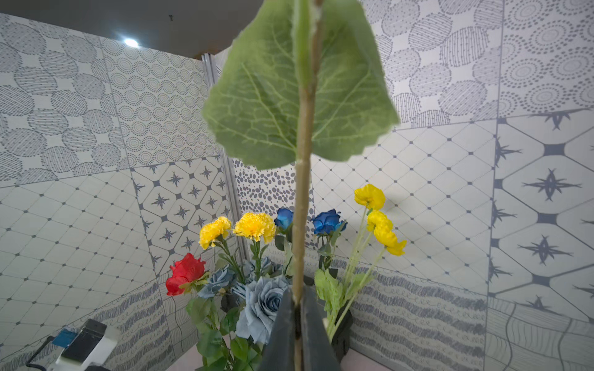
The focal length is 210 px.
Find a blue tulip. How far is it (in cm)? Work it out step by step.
Position in the image: (326, 222)
Edge pixels: (314, 231), (338, 214)
Apparent size = √((338 − 314)² + (231 − 214)²) = 29 px
Physical size ≈ 6.1 cm
Distance from the camera = focal length × physical size ÷ apparent size = 210 × 6.1 ÷ 29 = 44.2 cm
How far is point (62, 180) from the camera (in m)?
0.506
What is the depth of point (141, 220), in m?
0.639
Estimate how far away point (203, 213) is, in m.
0.801
